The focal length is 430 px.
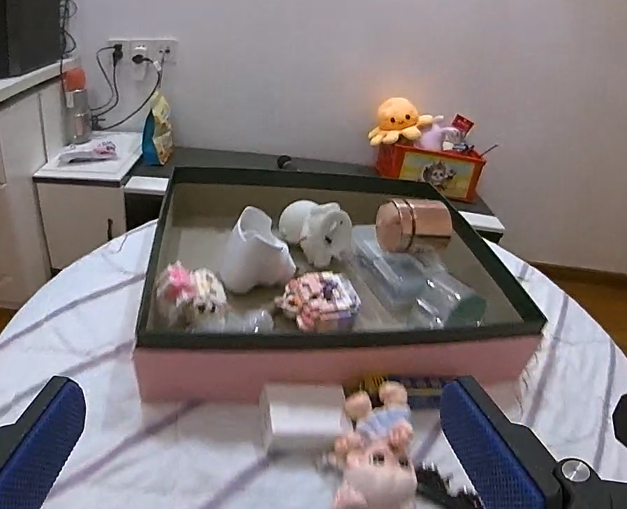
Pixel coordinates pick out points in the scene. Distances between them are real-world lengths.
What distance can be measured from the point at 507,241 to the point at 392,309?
1643mm

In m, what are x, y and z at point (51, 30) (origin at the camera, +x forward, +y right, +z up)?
(1.069, -0.827, 0.742)

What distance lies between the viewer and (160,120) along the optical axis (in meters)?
1.241

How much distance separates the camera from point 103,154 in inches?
45.90

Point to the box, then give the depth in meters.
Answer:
(331,366), 0.250 meters

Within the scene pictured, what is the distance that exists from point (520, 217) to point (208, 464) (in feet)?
5.936

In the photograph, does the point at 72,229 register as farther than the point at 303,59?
No

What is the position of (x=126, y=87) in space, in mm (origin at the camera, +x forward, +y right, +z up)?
(1314, -637, 587)

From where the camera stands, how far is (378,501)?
0.191 meters

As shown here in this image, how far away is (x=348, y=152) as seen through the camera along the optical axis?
152.7 cm

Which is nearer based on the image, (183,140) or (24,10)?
(24,10)

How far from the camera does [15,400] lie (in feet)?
0.693

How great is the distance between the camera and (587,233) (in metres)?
1.792

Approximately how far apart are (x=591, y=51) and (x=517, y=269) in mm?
1519

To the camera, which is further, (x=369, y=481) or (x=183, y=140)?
(x=183, y=140)

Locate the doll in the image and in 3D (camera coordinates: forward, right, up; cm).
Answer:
[376,466], at (19.9, 3.5, -10.7)

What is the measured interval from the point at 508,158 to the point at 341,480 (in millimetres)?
1635

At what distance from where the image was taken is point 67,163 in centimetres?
114.1

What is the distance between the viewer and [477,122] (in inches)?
58.67
